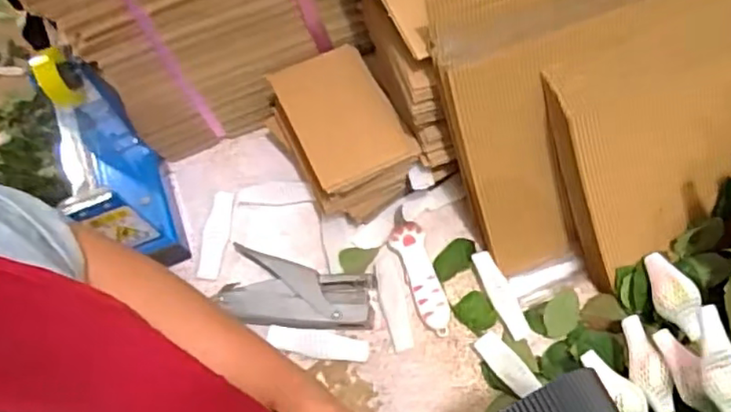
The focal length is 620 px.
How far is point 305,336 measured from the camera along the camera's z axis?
0.577m

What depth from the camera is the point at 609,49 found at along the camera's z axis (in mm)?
470

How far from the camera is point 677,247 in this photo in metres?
0.501

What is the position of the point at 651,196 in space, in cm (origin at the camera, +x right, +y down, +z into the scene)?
(24.4, -1.0, 50.0)

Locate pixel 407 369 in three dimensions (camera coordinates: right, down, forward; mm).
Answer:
(39, 147, 552)

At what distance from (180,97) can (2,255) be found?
39.0 centimetres

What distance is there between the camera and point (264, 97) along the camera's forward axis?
679 millimetres

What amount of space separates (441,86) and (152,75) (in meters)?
0.276

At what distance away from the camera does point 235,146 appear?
71.8 cm

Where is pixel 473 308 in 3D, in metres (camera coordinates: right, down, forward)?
(0.097, 0.093, 0.550)

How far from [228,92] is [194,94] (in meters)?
0.031

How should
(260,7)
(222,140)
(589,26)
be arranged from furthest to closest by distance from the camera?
(222,140) → (260,7) → (589,26)

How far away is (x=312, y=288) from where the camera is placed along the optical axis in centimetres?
58.8

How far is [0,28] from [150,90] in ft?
6.545

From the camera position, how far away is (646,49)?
47.1 centimetres

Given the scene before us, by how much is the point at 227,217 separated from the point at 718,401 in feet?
1.583

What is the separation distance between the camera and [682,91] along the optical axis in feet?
1.585

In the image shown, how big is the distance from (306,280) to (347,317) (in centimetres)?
5.6

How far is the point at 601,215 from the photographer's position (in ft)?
1.646

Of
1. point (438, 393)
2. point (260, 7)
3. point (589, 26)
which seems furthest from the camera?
point (260, 7)

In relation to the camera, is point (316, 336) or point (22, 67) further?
point (22, 67)

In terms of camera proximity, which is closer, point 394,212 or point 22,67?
point 394,212

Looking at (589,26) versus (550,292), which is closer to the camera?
(589,26)
